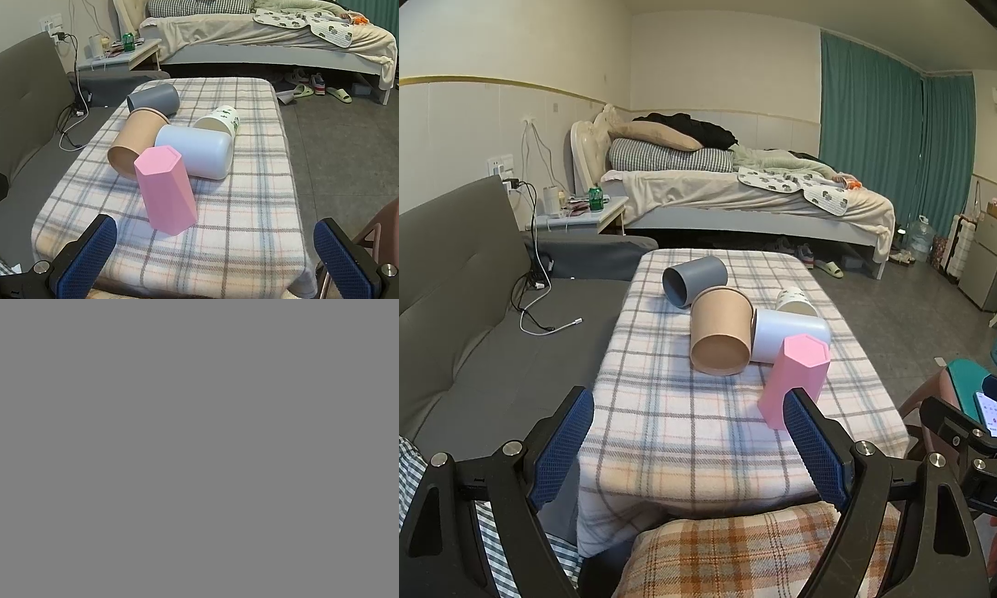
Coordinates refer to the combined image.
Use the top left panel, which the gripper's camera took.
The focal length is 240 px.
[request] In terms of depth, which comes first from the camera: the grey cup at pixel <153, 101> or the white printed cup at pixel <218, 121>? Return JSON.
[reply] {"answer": "white printed cup"}
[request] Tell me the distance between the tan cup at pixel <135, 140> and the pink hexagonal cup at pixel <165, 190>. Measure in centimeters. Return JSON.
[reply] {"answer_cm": 11.7}
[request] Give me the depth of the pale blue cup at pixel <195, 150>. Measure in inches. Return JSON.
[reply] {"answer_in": 12.7}
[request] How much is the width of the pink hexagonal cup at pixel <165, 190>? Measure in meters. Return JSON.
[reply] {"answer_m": 0.056}
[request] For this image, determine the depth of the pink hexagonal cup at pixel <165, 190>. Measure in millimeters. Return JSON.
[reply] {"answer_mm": 244}
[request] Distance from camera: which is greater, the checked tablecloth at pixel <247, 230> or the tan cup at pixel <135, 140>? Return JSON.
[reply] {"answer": "tan cup"}
